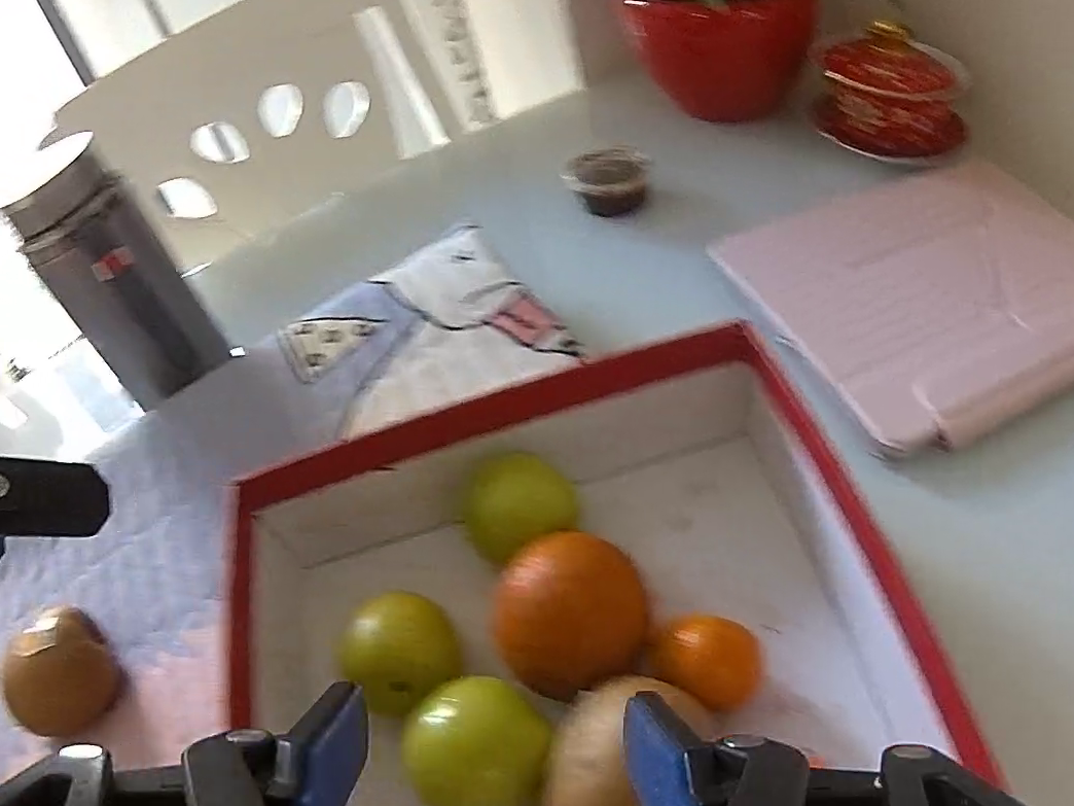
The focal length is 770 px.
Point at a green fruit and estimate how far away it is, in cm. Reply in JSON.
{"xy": [475, 744], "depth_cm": 23.7}
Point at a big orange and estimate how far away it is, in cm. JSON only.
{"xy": [567, 615], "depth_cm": 24.9}
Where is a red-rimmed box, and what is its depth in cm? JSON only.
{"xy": [699, 461], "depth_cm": 32.8}
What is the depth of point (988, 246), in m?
0.372
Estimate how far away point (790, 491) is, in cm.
29.1
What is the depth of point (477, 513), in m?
0.300
